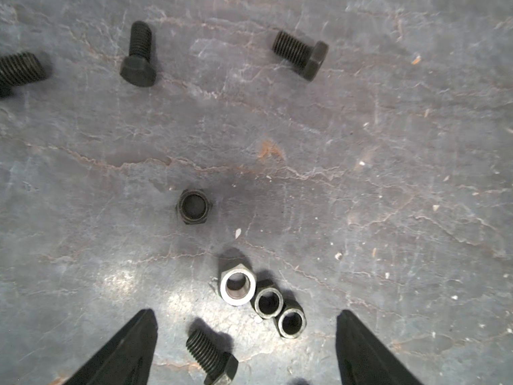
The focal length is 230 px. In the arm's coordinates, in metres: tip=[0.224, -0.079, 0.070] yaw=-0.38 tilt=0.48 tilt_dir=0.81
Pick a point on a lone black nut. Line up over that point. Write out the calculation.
Lone black nut: at (194, 206)
Spot straight below the gripper: (225, 277)
Gap right in the image: about -0.019 m
Gap up in the image: about 0.043 m
Image right, in the arm's axes = (cos(yaw), sin(yaw)) = (cos(-0.38), sin(-0.38)) = (0.929, -0.371)
Image up, in the arm's axes = (-sin(yaw), cos(yaw)) = (0.371, 0.929)
Move = gap right * image right + gap up * image up = -0.019 * (0.929, -0.371) + 0.043 * (0.371, 0.929) = (-0.002, 0.047) m
Goal = tip + move = (0.224, -0.079) + (-0.002, 0.047) = (0.222, -0.032) m
Distance to move = sqrt((-0.002)^2 + 0.047^2) = 0.047 m
Lined up before the move (within 0.02 m)? 0.047 >= 0.02, so no
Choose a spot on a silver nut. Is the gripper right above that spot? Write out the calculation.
Silver nut: at (237, 286)
Spot straight below the gripper: (225, 277)
Gap right in the image: about 0.011 m
Gap up in the image: about -0.011 m
Image right, in the arm's axes = (cos(yaw), sin(yaw)) = (cos(-0.38), sin(-0.38)) = (0.929, -0.371)
Image up, in the arm's axes = (-sin(yaw), cos(yaw)) = (0.371, 0.929)
Move = gap right * image right + gap up * image up = 0.011 * (0.929, -0.371) + (-0.011) * (0.371, 0.929) = (0.006, -0.014) m
Goal = tip + move = (0.224, -0.079) + (0.006, -0.014) = (0.230, -0.093) m
Distance to move = sqrt(0.006^2 + (-0.014)^2) = 0.015 m
Lined up (within 0.02 m)? 0.015 < 0.02, so yes
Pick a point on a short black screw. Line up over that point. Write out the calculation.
Short black screw: at (211, 362)
Spot straight below the gripper: (225, 277)
Gap right in the image: about -0.009 m
Gap up in the image: about -0.050 m
Image right, in the arm's axes = (cos(yaw), sin(yaw)) = (cos(-0.38), sin(-0.38)) = (0.929, -0.371)
Image up, in the arm's axes = (-sin(yaw), cos(yaw)) = (0.371, 0.929)
Move = gap right * image right + gap up * image up = -0.009 * (0.929, -0.371) + (-0.050) * (0.371, 0.929) = (-0.027, -0.043) m
Goal = tip + move = (0.224, -0.079) + (-0.027, -0.043) = (0.197, -0.122) m
Distance to move = sqrt((-0.027)^2 + (-0.043)^2) = 0.051 m
Lined up before the move (within 0.02 m)? 0.051 >= 0.02, so no
